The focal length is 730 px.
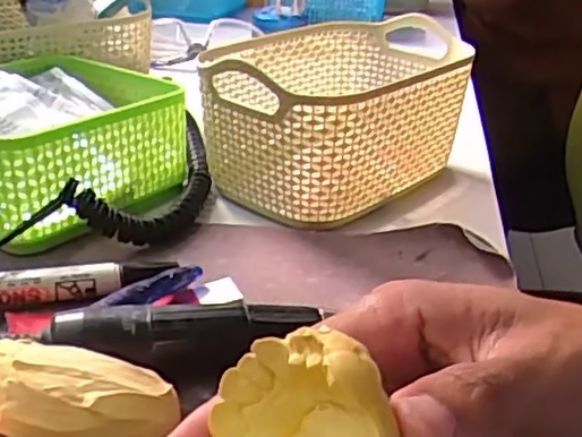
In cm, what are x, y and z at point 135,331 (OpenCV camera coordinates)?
(-5.8, 4.2, 27.3)

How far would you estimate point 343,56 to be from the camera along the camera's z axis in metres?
0.525

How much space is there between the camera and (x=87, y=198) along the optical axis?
37.3 cm

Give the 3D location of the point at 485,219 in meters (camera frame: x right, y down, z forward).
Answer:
(0.121, 0.000, 0.456)

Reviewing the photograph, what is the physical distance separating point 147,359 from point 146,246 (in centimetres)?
11.5

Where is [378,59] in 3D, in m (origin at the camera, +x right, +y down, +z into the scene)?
(0.063, -0.114, 0.521)

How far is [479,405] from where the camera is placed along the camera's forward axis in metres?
0.171

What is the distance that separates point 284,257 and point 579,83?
3.437 ft

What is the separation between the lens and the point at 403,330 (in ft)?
0.706

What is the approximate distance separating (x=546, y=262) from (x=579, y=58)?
1.656 feet

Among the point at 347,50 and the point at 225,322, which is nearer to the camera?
the point at 225,322

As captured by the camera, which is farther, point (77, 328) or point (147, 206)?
point (147, 206)

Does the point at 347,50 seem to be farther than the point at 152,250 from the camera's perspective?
Yes

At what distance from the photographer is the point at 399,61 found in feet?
1.668

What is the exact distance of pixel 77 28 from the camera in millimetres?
501

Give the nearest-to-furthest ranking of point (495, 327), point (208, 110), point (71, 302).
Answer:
1. point (495, 327)
2. point (71, 302)
3. point (208, 110)

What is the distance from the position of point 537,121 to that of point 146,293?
1077mm

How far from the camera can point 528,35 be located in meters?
1.201

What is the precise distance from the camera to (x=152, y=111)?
1.350 feet

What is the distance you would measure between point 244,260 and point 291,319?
9.0cm

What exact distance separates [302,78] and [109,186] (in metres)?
0.175

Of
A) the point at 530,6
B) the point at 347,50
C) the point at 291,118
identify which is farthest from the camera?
the point at 530,6

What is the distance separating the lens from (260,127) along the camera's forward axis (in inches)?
15.33
